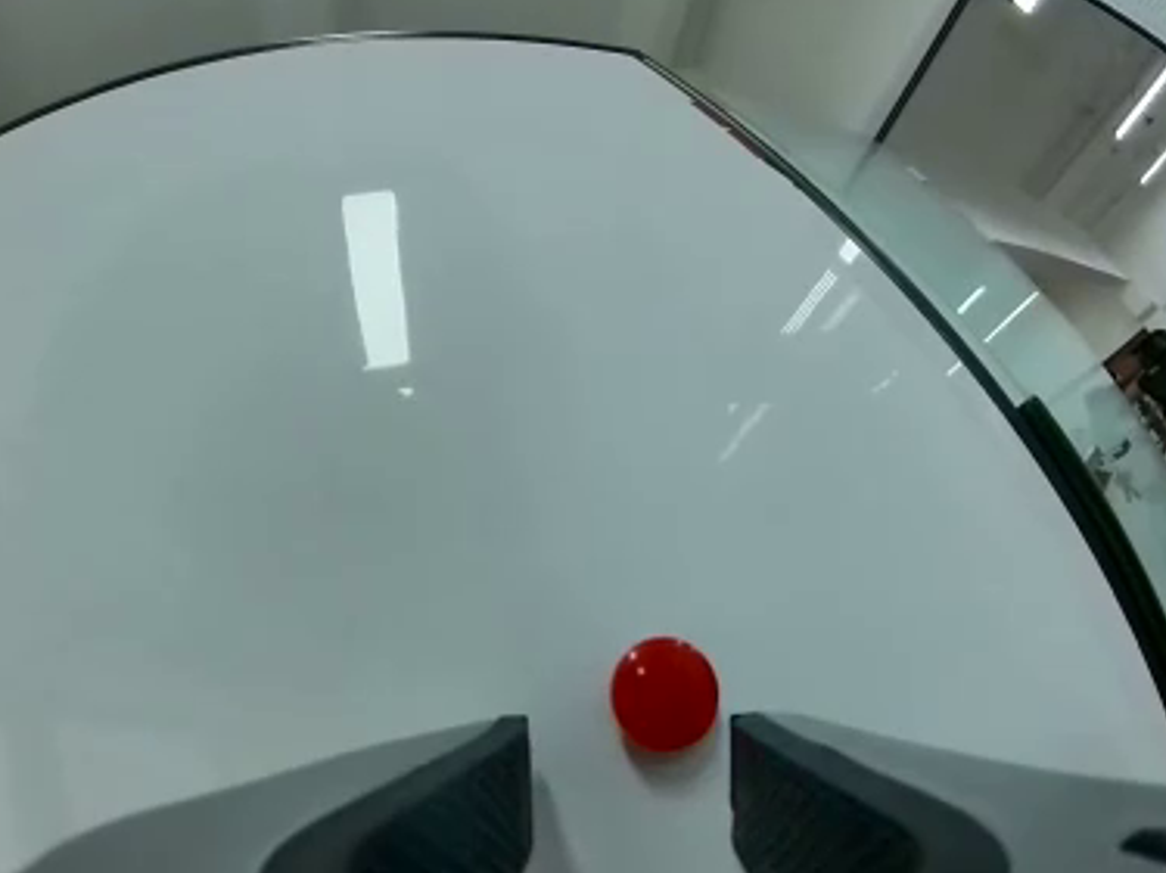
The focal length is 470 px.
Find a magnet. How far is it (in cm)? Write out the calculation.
Pixel: (666, 697)
Edges: (663, 638), (663, 750)
Apparent size = 750 - 638 = 112 px
Physical size ≈ 3.0 cm
Depth = focal length × physical size / apparent size = 470 × 3.0 / 112 = 12.6 cm
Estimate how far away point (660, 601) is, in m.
0.136
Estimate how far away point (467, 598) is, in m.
0.121
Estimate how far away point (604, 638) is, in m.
0.126
